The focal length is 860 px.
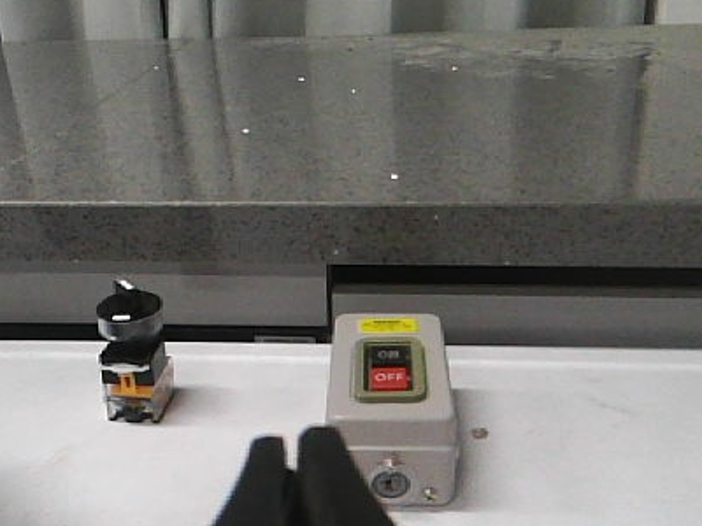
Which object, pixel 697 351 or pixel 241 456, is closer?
pixel 241 456

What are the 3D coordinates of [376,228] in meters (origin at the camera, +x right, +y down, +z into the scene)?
(0.014, -0.020, 0.499)

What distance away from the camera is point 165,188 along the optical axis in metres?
0.524

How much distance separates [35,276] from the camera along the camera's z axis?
1.756ft

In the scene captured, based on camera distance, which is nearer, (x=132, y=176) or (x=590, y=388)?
(x=590, y=388)

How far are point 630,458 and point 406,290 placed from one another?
0.161 meters

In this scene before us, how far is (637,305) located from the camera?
0.527 m

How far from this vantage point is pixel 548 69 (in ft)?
2.722

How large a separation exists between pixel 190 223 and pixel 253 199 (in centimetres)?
4.0

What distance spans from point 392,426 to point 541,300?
18.3cm

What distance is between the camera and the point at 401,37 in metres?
1.014

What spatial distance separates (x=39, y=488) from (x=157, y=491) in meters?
0.058

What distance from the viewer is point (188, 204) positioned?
1.639ft

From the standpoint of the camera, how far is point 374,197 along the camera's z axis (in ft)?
1.659

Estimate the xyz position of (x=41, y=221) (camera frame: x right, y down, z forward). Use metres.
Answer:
(-0.185, -0.025, 0.506)

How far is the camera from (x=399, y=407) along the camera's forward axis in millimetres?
388

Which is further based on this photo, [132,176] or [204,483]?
[132,176]

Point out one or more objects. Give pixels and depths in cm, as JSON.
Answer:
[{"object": "grey box", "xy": [393, 428], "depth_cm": 38.1}]
